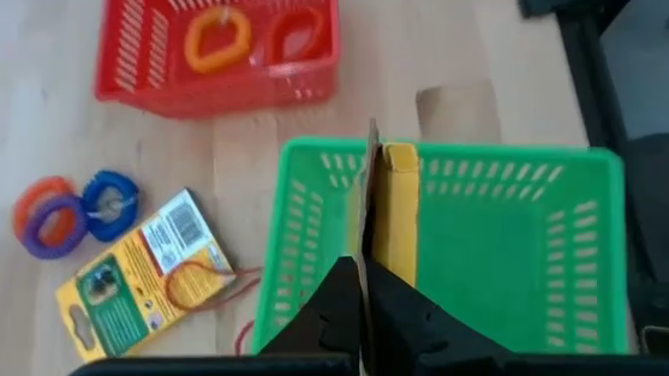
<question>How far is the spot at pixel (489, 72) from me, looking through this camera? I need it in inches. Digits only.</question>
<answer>9.6</answer>
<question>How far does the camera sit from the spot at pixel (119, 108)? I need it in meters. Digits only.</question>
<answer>0.294</answer>
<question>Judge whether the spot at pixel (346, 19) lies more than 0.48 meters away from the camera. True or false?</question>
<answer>false</answer>
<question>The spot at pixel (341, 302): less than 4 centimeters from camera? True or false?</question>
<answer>false</answer>
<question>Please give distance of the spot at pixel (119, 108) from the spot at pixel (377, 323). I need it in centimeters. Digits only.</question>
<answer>29.1</answer>
